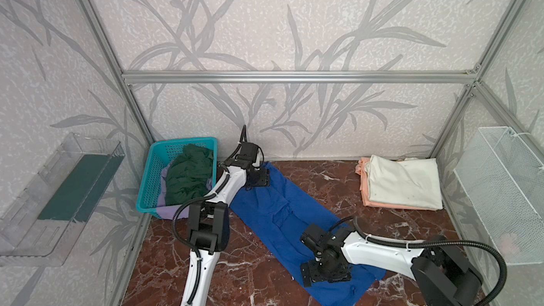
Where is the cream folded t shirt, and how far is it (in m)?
(411, 183), 1.099 m
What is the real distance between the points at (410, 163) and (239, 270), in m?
0.793
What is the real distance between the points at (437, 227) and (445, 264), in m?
0.555
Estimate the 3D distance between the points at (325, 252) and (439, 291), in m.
0.257
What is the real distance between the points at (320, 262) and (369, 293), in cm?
21.8
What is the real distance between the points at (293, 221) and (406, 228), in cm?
41.0
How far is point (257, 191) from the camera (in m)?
1.097
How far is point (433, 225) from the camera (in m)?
1.032
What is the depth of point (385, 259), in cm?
56.2
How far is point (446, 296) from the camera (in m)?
0.465
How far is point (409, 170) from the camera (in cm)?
114.5
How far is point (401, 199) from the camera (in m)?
1.060
